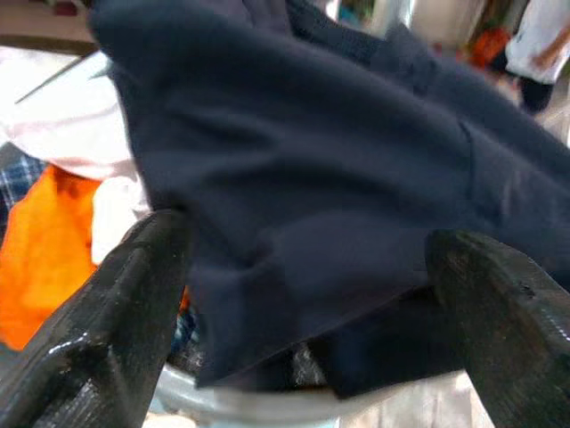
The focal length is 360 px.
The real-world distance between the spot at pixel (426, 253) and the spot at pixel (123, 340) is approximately 0.081 metres.
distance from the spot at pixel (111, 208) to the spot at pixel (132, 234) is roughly 0.123 metres
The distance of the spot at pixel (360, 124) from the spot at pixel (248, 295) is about 0.073 metres.
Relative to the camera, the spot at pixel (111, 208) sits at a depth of 0.191 metres.
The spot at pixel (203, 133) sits 0.125 metres from the camera.
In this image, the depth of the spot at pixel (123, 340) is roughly 0.061 metres.
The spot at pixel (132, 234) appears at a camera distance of 0.082 metres.
